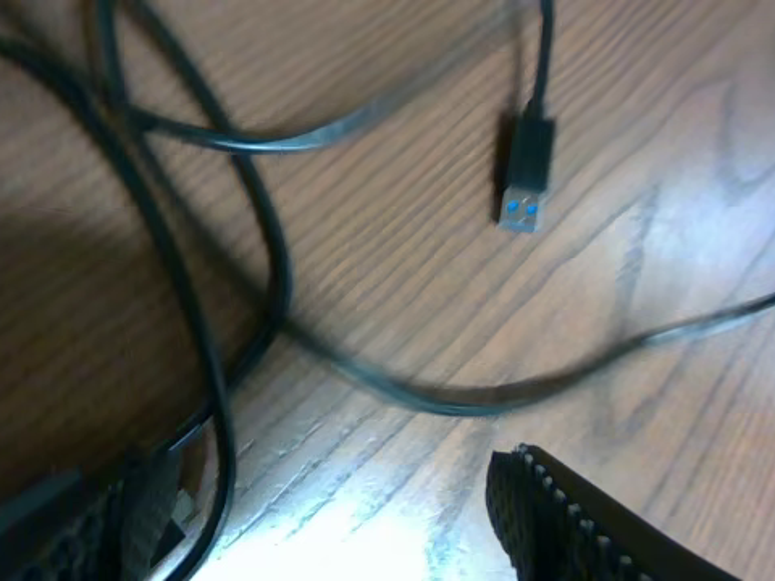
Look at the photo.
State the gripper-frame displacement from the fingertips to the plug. 0.065 meters right, 0.035 meters up, 0.105 meters forward.
